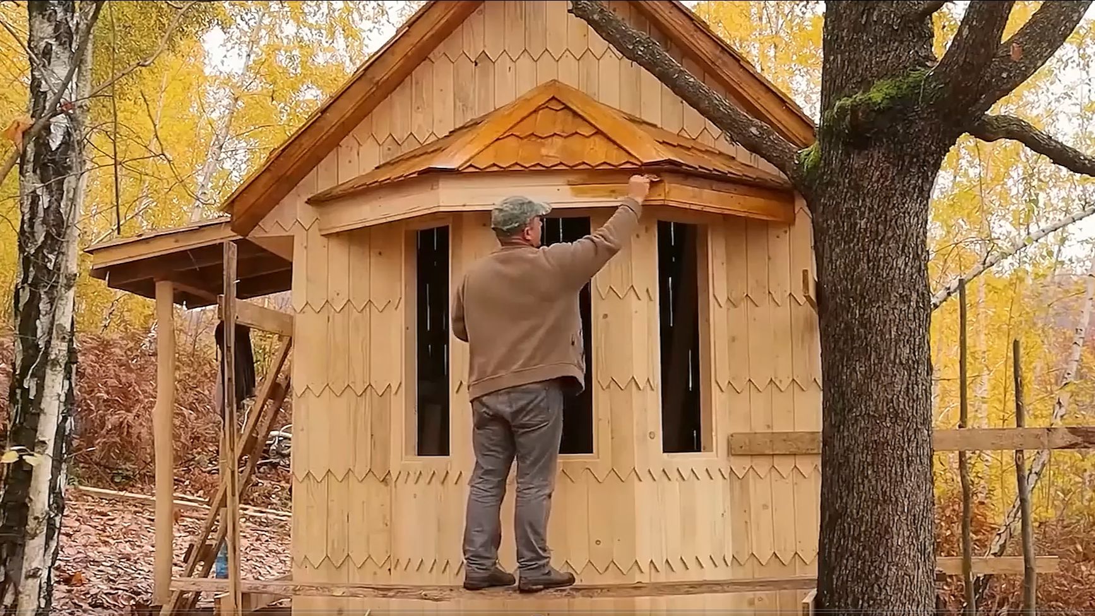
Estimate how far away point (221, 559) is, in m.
8.14
